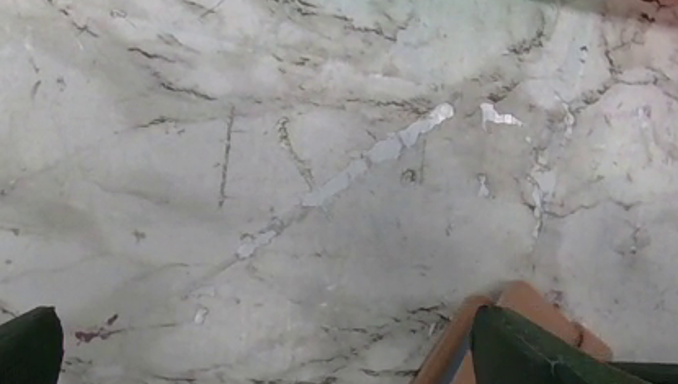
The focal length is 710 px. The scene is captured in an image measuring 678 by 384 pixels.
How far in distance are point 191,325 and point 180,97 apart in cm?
7.4

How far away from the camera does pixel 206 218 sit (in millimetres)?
226

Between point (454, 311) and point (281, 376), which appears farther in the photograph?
point (454, 311)

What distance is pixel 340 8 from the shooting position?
236mm

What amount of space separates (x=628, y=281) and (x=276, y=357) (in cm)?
14.8

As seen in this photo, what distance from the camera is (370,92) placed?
0.794 ft

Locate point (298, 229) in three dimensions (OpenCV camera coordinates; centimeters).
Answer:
(-1.4, 1.3, 23.7)

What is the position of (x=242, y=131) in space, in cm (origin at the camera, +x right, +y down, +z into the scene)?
(-3.1, -1.9, 22.8)

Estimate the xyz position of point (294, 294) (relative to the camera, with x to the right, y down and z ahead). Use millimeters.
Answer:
(-15, 35, 239)

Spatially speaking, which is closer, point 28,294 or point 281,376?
point 28,294

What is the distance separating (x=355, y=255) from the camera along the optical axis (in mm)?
246

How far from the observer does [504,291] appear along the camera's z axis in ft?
0.87

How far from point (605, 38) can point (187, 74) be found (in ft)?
0.52

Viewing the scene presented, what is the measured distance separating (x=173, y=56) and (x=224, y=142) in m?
0.03

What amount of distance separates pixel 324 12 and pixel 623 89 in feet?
0.41

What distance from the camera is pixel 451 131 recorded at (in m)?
0.26

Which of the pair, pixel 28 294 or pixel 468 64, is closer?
pixel 28 294

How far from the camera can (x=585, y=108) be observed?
0.899 ft

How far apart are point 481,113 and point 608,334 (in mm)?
108

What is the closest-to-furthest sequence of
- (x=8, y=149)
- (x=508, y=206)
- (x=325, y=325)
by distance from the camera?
1. (x=8, y=149)
2. (x=325, y=325)
3. (x=508, y=206)

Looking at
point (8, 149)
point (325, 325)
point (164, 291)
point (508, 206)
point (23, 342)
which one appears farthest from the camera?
point (508, 206)

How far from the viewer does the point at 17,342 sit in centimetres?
12.0

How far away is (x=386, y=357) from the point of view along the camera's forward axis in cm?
25.4
